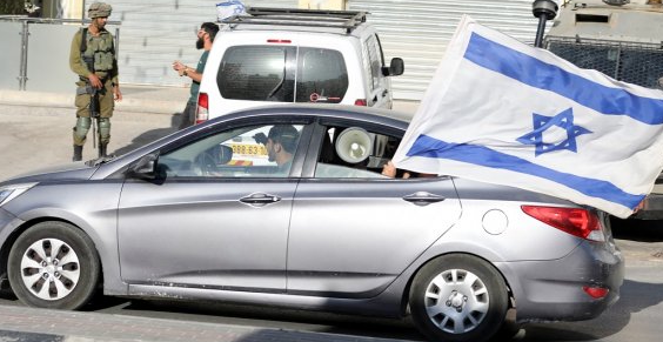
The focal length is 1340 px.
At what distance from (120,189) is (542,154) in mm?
2708

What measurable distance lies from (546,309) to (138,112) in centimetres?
1245

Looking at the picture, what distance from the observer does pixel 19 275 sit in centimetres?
878

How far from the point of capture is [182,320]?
875cm

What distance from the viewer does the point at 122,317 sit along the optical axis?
799 cm

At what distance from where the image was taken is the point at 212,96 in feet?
41.2

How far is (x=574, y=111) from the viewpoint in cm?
810

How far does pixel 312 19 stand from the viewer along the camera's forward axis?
13228mm

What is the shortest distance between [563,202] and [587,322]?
5.24 feet

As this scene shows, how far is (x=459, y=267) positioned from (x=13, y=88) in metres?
13.0

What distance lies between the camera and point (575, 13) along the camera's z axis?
580 inches

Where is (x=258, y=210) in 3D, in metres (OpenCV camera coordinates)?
(-0.46, 0.25, 8.42)

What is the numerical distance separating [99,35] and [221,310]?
6.76 meters

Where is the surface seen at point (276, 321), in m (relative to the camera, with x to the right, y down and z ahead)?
(-0.37, 1.02, 9.07)

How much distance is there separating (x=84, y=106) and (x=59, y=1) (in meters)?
8.14

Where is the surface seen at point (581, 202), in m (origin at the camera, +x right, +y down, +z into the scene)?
(1.50, 0.19, 8.07)

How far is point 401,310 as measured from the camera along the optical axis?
8382 millimetres

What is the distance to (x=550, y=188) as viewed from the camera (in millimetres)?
8065
